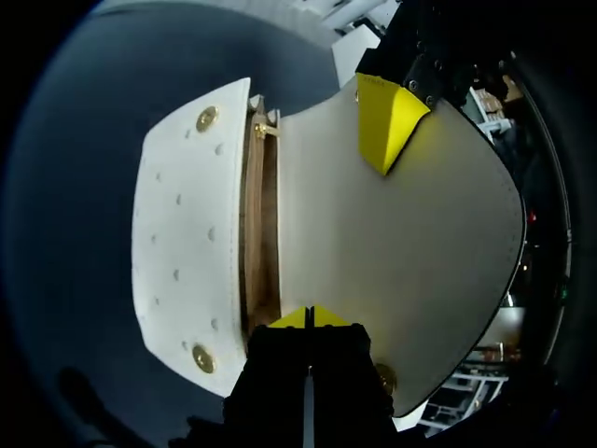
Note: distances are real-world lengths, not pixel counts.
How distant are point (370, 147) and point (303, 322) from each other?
8.7cm

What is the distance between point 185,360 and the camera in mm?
102

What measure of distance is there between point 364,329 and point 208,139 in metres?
0.138

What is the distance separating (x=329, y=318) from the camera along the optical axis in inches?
3.69

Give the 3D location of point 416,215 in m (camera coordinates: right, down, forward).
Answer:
(0.044, -0.007, 0.072)

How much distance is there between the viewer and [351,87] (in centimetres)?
9.1

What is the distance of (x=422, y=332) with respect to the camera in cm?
6.5

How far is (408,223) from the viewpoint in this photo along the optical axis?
0.075 m

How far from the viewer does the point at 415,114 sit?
5.8 cm

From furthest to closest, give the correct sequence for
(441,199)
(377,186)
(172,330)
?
(172,330) > (377,186) > (441,199)

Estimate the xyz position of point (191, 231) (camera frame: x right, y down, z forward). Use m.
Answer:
(-0.069, 0.000, 0.104)

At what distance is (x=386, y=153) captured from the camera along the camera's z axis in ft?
0.235

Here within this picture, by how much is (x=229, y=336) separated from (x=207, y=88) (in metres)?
0.305

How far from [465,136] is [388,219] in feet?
0.162

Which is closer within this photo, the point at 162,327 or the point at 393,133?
the point at 393,133

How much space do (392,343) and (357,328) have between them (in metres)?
0.020

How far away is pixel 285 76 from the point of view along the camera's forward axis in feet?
0.974

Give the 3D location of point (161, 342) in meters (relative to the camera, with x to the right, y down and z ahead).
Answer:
(-0.122, 0.091, 0.112)

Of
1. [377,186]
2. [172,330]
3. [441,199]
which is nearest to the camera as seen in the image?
[441,199]

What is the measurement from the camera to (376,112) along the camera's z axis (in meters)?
0.063

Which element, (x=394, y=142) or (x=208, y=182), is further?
(x=208, y=182)

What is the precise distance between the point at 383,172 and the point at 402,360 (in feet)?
0.287

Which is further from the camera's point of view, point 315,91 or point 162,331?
point 315,91
